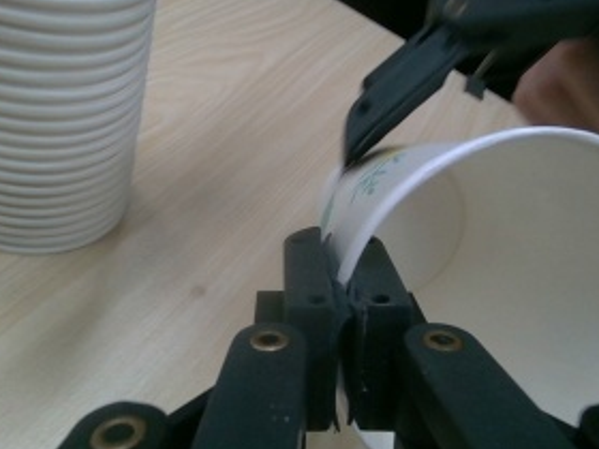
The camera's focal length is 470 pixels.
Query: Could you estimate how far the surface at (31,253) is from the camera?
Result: Maybe 17.3 cm.
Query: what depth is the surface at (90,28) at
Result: Around 12.3 cm.
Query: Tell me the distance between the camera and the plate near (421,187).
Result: I don't see any plate in this image.
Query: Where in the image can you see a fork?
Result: I can't tell, because I don't see any fork.
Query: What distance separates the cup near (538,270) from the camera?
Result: That's 14.5 cm.
